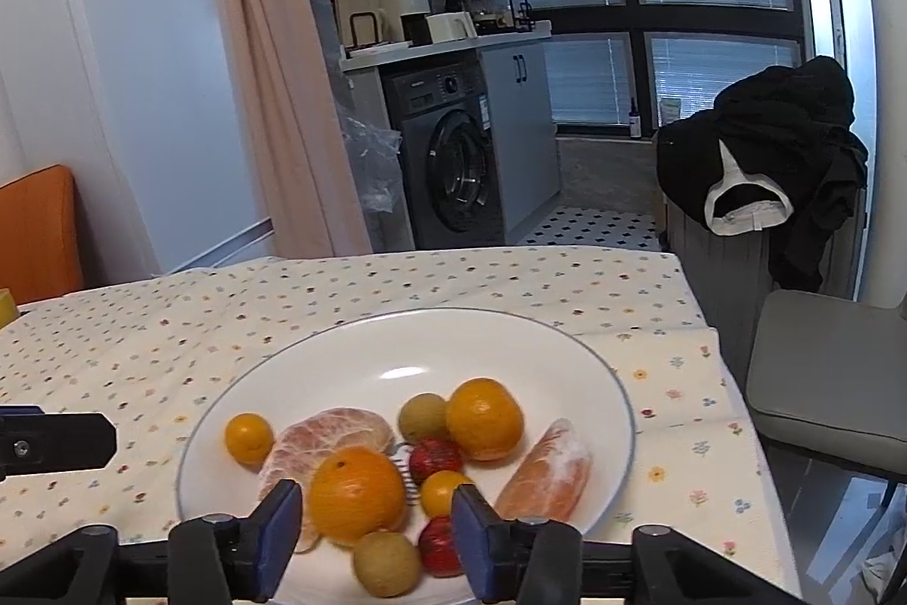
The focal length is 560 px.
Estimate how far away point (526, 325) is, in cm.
29.4
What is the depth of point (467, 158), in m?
1.87
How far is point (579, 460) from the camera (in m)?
0.21
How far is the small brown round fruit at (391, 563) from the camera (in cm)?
20.6
